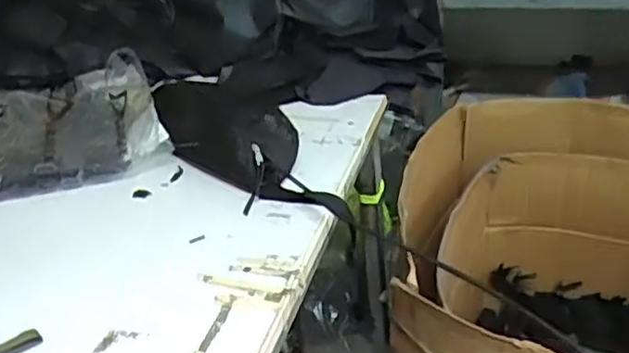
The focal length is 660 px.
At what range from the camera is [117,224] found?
76.0 cm

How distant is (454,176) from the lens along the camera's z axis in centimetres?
134.6

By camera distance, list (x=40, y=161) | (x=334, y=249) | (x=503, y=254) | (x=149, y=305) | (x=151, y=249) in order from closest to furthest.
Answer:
1. (x=149, y=305)
2. (x=151, y=249)
3. (x=40, y=161)
4. (x=334, y=249)
5. (x=503, y=254)

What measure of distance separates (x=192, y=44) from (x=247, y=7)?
0.11 metres

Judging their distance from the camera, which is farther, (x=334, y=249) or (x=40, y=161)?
(x=334, y=249)

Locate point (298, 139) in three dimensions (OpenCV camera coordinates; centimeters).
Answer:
(-2.1, -4.8, 86.2)

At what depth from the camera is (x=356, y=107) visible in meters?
0.97

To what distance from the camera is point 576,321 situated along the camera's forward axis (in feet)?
4.38

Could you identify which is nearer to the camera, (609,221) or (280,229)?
(280,229)

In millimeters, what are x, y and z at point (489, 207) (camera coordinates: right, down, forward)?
(357, 62, 1359)

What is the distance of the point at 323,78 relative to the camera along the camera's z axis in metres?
1.02

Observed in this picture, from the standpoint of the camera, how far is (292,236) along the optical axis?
71.6 centimetres

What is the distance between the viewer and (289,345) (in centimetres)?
107.8

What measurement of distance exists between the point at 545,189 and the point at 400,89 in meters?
0.45

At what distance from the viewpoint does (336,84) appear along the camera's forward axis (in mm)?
1030

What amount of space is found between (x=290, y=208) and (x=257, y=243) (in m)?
0.07

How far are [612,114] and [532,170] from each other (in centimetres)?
17.3

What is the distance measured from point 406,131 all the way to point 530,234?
1.170 ft

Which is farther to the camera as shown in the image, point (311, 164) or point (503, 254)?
point (503, 254)

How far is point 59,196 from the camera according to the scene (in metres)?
0.81

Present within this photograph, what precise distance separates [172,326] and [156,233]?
14.5 cm

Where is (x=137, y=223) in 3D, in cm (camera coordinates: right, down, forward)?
(-19.9, 5.3, 75.2)

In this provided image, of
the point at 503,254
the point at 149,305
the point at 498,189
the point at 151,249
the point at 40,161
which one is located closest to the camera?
the point at 149,305
